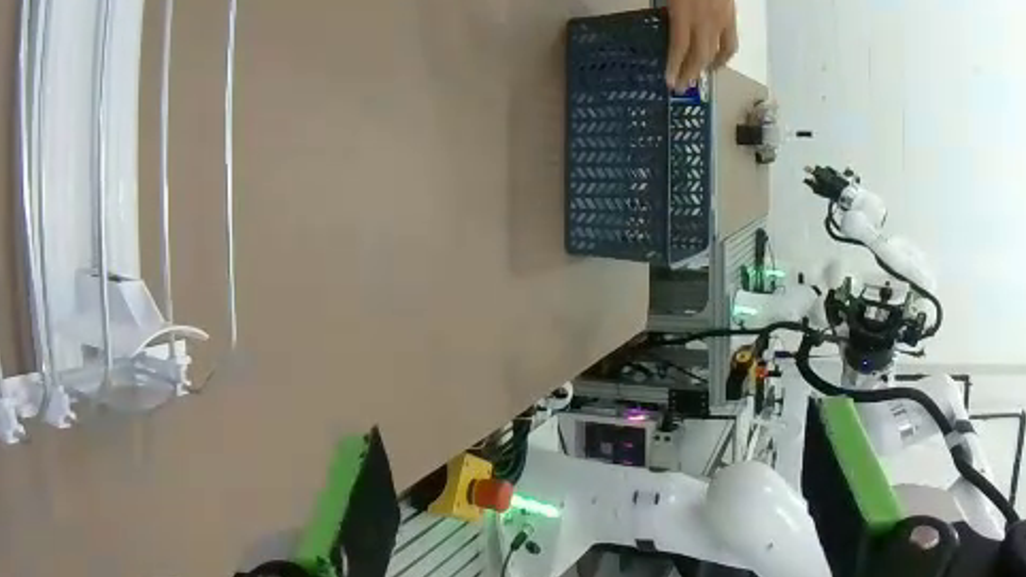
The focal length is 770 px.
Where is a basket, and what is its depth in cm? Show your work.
Position in the image: (637, 160)
Edges: (639, 11), (639, 260)
Span in pixels = 260 - 11 = 249 px
Real span ~ 27.4 cm
Distance = focal length * real span / span in pixels = 770 * 27.4 / 249 = 84.7 cm
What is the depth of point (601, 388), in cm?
297.8
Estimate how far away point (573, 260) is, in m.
0.915
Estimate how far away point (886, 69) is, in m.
3.955
